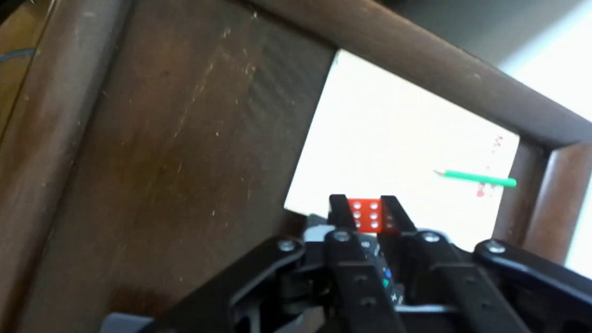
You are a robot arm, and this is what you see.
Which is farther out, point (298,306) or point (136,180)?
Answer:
Point (136,180).
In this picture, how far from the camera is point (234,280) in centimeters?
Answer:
10.2 cm.
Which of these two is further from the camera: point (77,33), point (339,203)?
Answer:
Point (77,33).
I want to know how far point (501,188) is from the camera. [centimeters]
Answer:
34.2 cm.
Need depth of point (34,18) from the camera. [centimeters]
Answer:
77.4 cm.
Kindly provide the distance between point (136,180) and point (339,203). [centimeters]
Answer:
14.8 cm.
